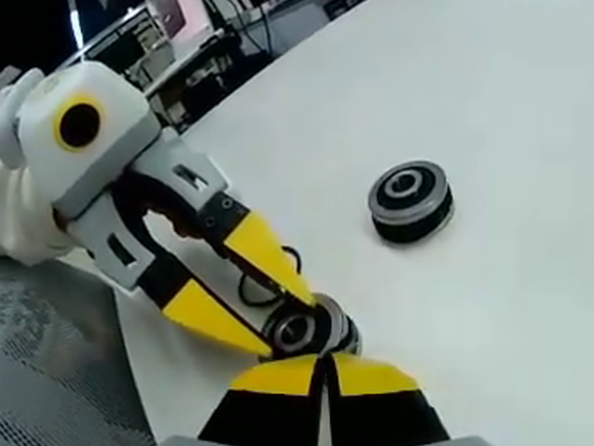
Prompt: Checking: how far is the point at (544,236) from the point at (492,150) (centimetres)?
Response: 7.1 cm

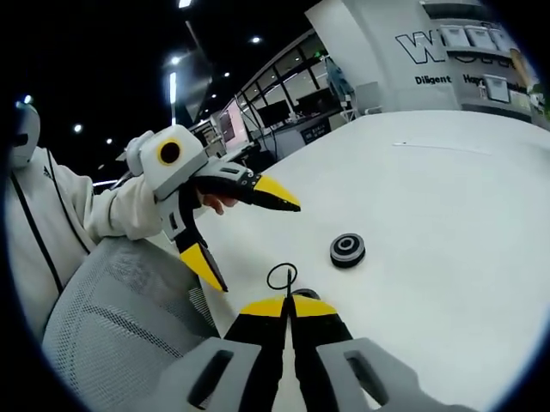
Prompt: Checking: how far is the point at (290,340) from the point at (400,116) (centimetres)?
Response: 98.5 cm

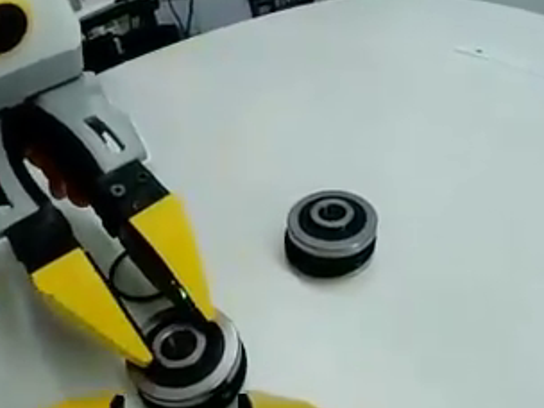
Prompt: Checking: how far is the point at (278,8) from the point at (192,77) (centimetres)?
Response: 191.5 cm

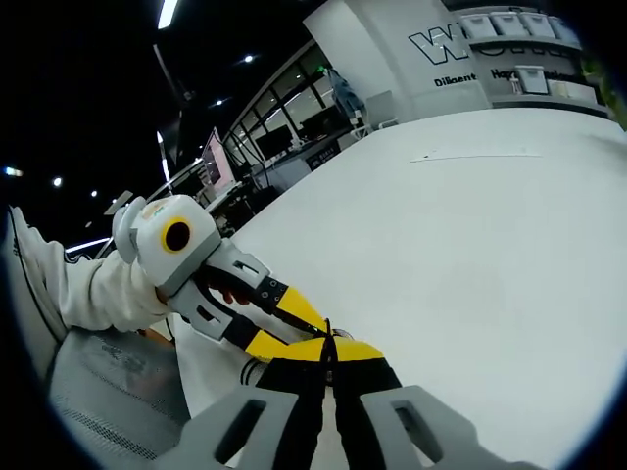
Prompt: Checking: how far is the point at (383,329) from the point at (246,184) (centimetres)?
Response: 75.4 cm

